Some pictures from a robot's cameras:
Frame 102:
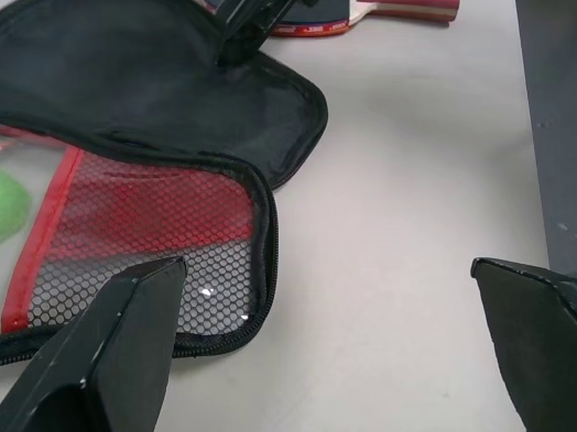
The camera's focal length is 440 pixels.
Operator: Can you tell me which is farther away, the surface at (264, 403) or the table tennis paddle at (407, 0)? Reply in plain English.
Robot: The table tennis paddle at (407, 0) is more distant.
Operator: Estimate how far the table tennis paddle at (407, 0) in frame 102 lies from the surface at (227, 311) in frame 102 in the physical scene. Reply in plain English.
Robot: Looks like 315 mm.
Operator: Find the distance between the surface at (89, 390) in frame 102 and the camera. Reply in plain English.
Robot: Around 57 mm.
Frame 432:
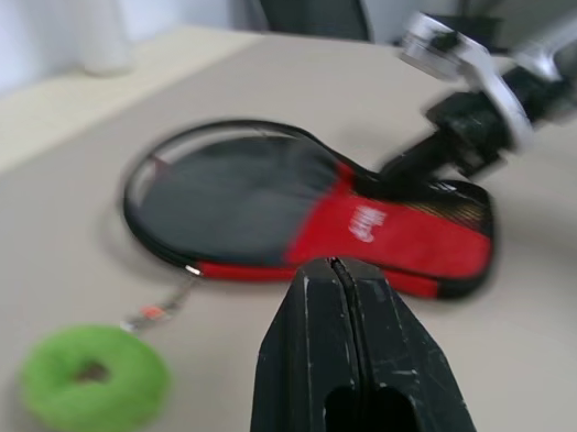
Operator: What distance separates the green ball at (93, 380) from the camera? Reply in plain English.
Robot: 206 mm, roughly.
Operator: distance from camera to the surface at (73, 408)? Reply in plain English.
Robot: 189 mm or so.
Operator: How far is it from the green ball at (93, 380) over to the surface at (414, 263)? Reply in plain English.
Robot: 189 mm
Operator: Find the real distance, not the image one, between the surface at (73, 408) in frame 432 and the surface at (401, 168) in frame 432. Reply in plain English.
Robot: ~255 mm
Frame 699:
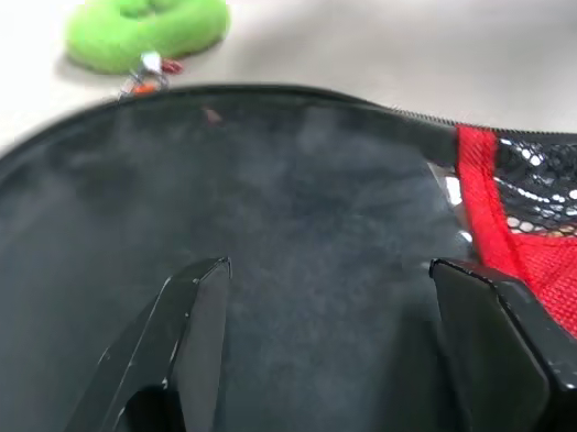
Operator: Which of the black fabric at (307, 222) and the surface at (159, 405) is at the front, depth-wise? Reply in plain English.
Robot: The surface at (159, 405), it seems.
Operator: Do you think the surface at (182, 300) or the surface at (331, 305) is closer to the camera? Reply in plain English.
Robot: The surface at (182, 300), it seems.
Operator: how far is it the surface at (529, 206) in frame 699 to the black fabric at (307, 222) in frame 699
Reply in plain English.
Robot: That's roughly 63 mm.
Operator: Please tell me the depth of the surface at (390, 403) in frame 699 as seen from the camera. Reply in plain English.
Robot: Depth: 96 mm.
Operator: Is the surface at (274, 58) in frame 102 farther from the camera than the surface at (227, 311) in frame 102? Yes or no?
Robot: yes
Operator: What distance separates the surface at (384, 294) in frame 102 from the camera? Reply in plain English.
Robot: The camera is 215 mm from the surface at (384, 294) in frame 102.
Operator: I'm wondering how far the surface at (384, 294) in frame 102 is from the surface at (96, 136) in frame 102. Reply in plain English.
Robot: It's about 168 mm.
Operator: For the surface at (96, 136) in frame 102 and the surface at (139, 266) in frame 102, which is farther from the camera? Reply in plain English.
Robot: The surface at (96, 136) in frame 102 sits farther back.
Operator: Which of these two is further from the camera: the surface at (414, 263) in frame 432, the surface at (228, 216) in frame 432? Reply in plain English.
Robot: The surface at (228, 216) in frame 432 sits farther back.
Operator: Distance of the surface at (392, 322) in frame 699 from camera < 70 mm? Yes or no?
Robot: no
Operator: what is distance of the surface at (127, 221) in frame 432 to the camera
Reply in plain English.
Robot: Estimated at 315 mm.
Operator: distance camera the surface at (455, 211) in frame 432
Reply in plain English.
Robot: The camera is 309 mm from the surface at (455, 211) in frame 432.
